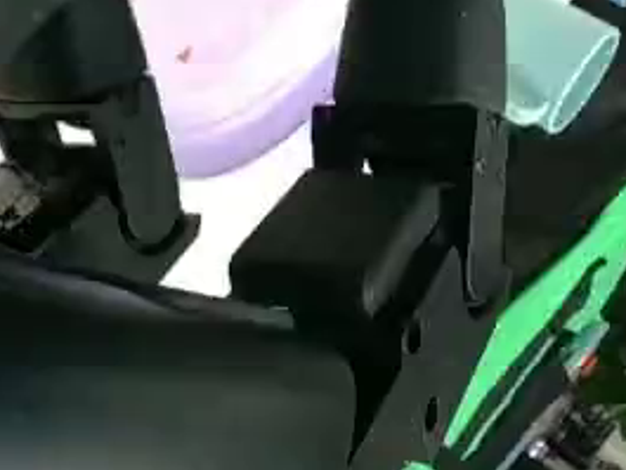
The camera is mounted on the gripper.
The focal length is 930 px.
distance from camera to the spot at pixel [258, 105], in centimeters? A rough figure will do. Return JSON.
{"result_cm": 42}
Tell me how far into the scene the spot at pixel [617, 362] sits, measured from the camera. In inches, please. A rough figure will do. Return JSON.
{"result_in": 155}
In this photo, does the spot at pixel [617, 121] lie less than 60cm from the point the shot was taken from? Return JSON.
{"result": false}
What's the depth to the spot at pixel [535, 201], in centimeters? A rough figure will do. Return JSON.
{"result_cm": 100}
